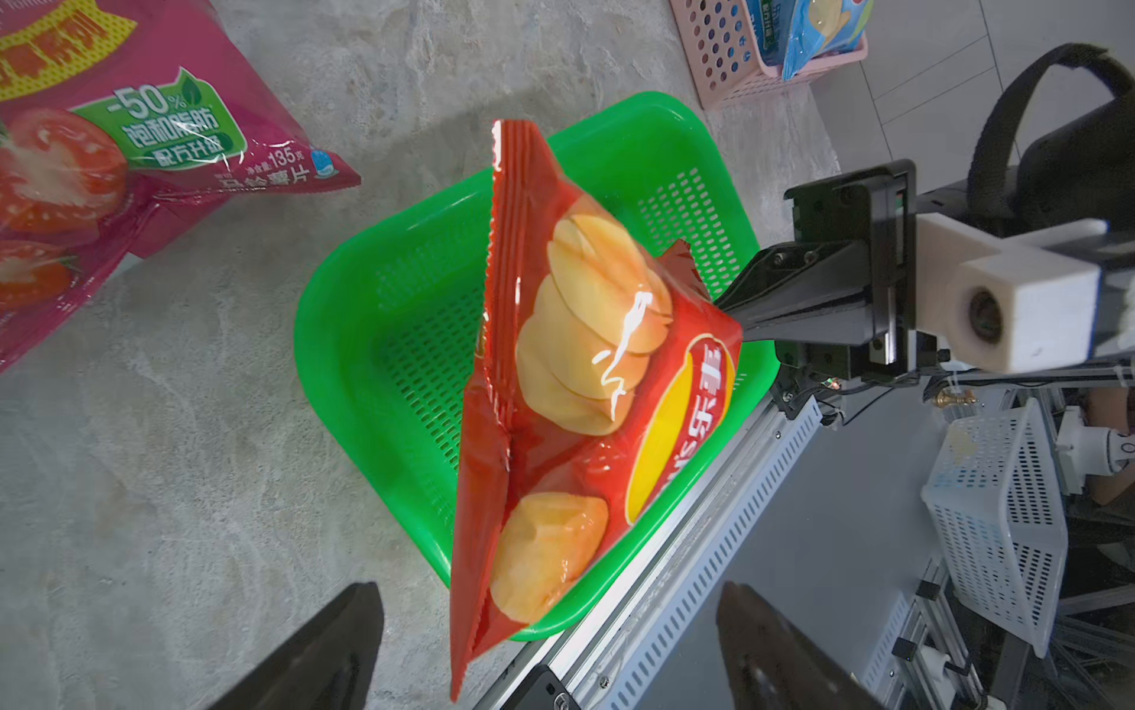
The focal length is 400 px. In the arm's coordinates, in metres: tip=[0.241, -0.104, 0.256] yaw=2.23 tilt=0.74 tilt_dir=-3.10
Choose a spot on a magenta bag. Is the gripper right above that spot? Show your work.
Magenta bag: pixel (148, 126)
Where the gripper would land: (422, 487)
Gap right in the picture ≈ -0.132 m
Gap up in the picture ≈ 0.166 m
Picture right, in the arm's axes = (cos(yaw), sin(yaw)) = (cos(2.23), sin(2.23)) = (-0.612, 0.790)
Picture up, in the arm's axes = (-sin(yaw), cos(yaw)) = (-0.790, -0.612)
Move = gap right · picture right + gap up · picture up = -0.132 · (-0.612, 0.790) + 0.166 · (-0.790, -0.612) = (-0.050, -0.206) m
New position = tip + move = (0.241, -0.104) + (-0.050, -0.206) = (0.191, -0.310) m
Length of the move = √((-0.050)² + (-0.206)²) = 0.212 m
Lined up (within 0.02 m)? 0.212 ≥ 0.02, so no
